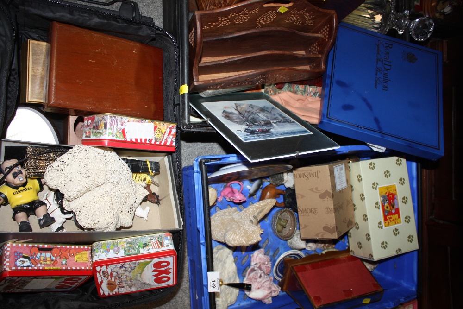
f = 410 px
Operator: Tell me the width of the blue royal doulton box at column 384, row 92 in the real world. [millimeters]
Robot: 240 millimeters
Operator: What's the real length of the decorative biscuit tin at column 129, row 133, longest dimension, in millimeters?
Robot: 157 millimeters
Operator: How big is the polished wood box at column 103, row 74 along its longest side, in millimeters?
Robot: 201 millimeters
